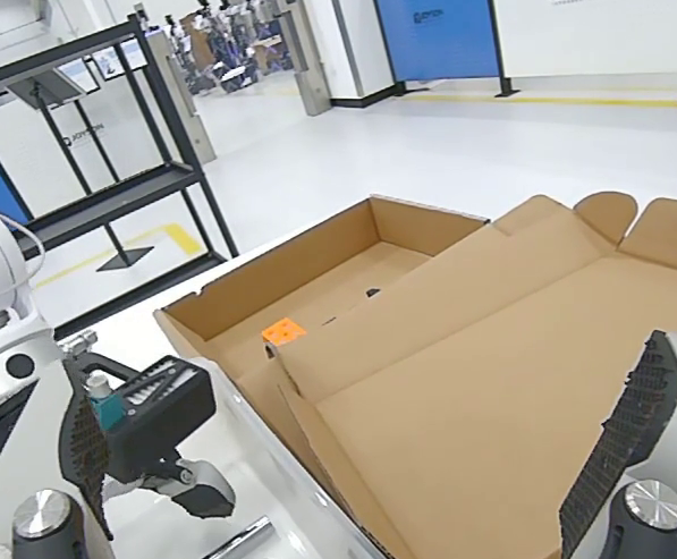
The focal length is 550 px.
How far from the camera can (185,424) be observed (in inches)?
11.28

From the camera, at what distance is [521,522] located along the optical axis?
264 mm

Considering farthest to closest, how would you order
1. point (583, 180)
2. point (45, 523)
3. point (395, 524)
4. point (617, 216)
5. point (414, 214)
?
point (583, 180), point (414, 214), point (617, 216), point (395, 524), point (45, 523)

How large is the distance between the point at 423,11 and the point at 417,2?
0.083 m

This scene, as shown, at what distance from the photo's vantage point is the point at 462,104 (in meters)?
3.727

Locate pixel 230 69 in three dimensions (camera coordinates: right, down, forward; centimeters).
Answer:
(-107.8, -196.5, 547.6)

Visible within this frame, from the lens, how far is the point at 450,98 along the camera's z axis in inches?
156.27

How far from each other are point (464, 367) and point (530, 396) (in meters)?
0.060

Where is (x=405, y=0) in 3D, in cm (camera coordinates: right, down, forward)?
(44.5, -197.5, 406.1)

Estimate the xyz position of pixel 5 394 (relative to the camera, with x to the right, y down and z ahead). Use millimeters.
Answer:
(-189, 66, 309)

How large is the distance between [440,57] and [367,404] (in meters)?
4.044

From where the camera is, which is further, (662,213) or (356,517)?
(662,213)

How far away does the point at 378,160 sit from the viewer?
324.6 cm

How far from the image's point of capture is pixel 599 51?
3.051m

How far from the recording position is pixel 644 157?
2.265 metres

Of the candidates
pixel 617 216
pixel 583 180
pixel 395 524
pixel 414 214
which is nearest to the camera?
pixel 395 524

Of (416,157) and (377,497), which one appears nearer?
(377,497)

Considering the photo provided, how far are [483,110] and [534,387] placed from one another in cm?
341.5

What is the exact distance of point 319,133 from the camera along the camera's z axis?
4263 millimetres

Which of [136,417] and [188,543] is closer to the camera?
[136,417]

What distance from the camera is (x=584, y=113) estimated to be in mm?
2902

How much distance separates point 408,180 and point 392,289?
7.892 feet

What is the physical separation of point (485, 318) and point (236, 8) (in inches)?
219.51
